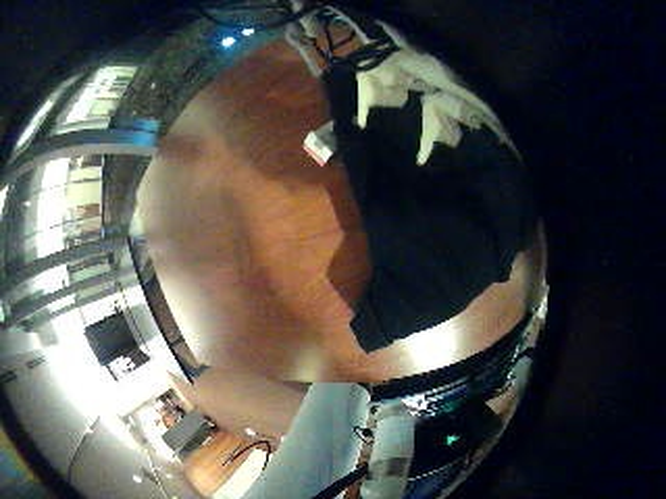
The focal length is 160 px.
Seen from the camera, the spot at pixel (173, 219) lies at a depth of 0.290 metres.
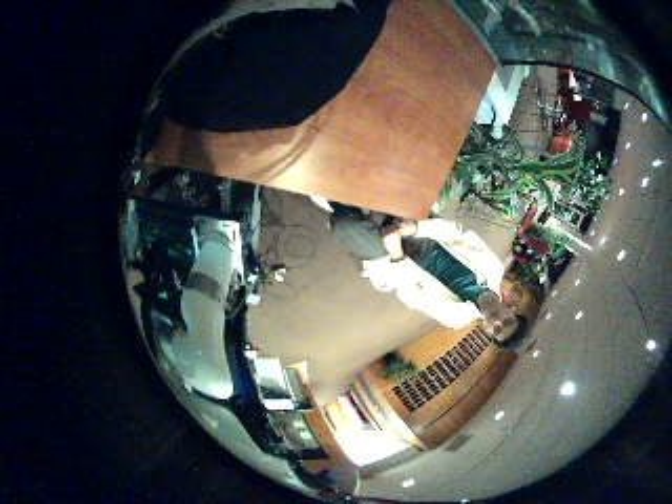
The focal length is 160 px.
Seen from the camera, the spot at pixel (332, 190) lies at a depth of 0.291 metres.
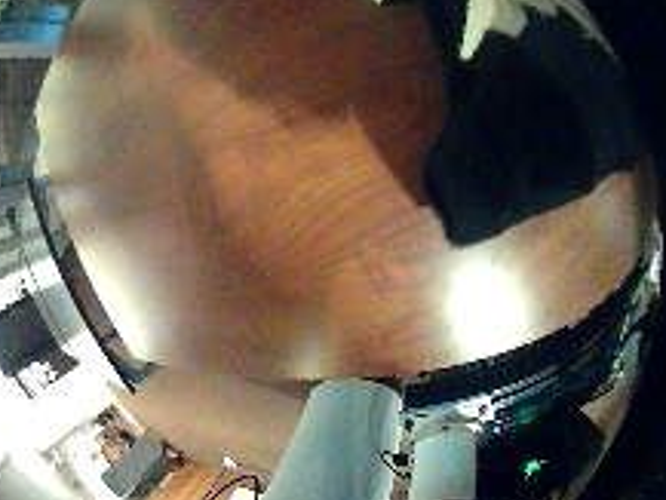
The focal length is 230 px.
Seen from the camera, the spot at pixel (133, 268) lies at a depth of 0.222 metres.
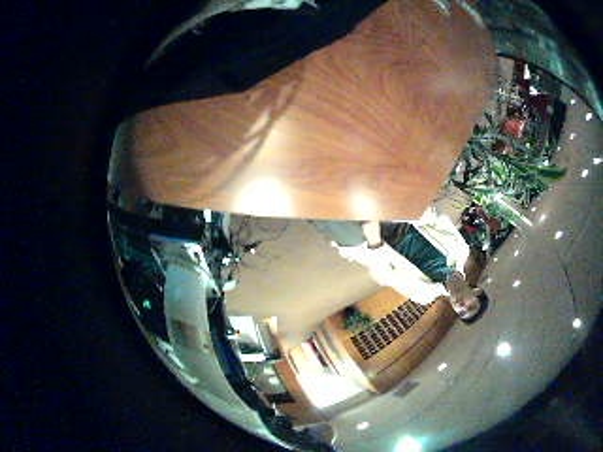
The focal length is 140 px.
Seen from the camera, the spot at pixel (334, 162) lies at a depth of 0.150 metres.
